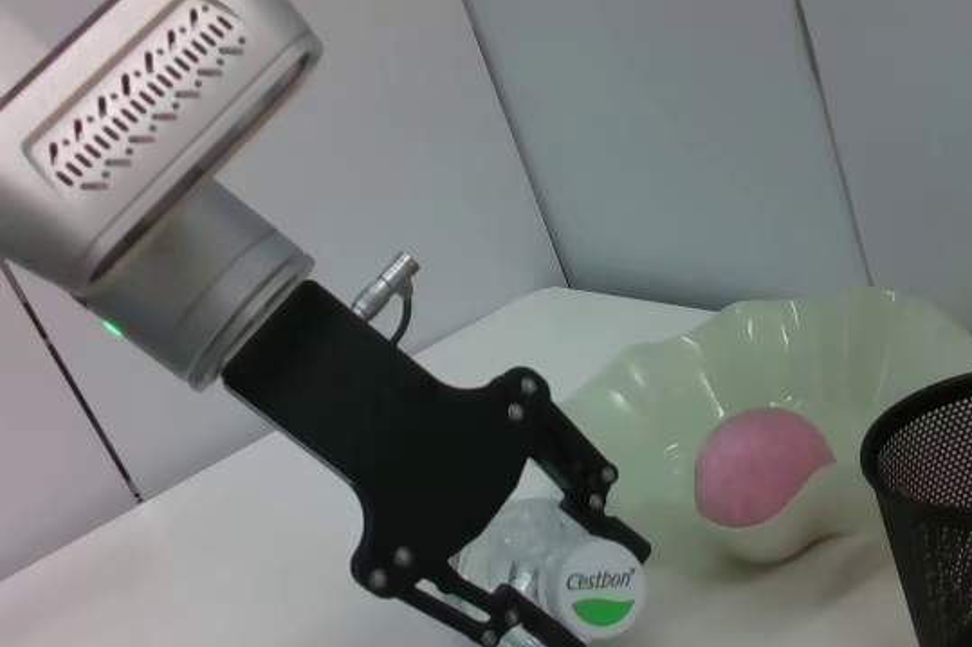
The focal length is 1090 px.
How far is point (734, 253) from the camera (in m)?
0.770
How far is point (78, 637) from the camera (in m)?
0.655
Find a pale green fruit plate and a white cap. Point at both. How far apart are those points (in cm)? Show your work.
Pale green fruit plate: at (848, 364), depth ≈ 59.0 cm
White cap: at (596, 590), depth ≈ 39.3 cm
Difference in the image plane ≈ 15.8 cm
Depth difference = 59.0 - 39.3 = 19.7 cm
Total distance = sqrt(difference in the image plane^2 + depth difference^2) = sqrt(15.8^2 + 19.7^2) = 25.3 cm
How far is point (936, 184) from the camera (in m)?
0.585
